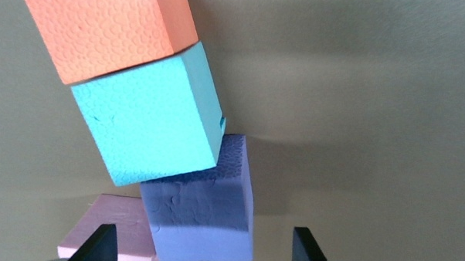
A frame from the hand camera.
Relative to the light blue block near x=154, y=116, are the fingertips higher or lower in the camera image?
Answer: Lower.
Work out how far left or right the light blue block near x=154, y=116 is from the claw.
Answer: 2.4 centimetres left.
